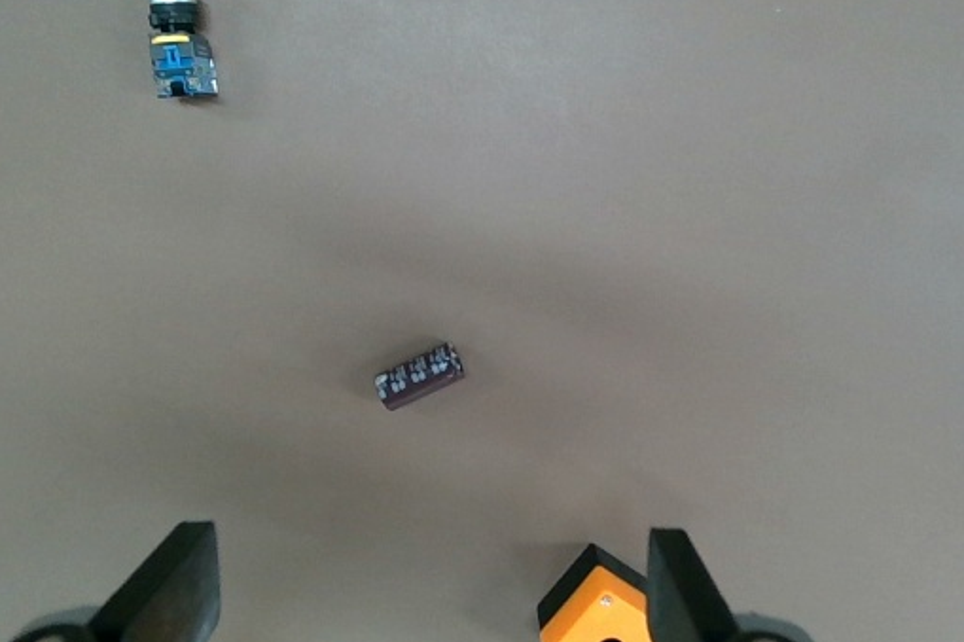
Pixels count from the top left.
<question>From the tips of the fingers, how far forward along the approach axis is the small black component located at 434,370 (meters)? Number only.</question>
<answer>0.370</answer>
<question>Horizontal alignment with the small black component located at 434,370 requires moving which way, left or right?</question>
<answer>left</answer>
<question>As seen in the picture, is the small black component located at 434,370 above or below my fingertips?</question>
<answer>above</answer>
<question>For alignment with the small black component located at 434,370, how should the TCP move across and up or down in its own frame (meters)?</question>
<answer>left 0.025 / down 0.050</answer>
